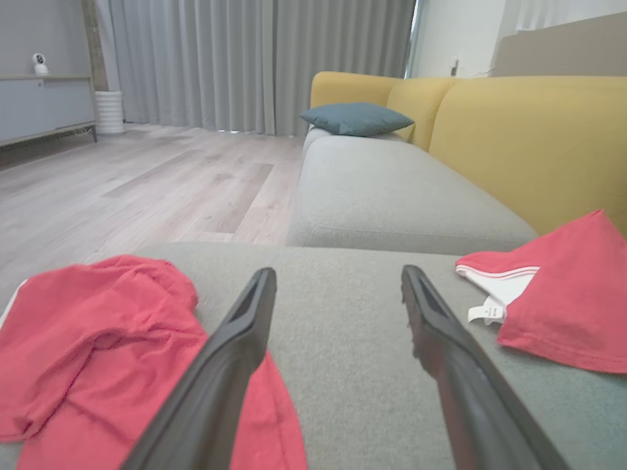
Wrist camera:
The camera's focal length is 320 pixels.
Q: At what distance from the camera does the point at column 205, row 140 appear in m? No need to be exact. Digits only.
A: 3.1
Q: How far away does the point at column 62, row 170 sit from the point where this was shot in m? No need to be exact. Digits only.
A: 2.0
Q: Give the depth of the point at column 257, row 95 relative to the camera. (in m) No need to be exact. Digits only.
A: 3.5
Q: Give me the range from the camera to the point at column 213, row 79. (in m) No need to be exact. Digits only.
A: 3.5
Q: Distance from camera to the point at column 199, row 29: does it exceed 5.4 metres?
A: no
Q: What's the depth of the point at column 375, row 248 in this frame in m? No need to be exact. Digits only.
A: 0.6
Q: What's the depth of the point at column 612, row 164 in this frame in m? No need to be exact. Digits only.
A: 0.6
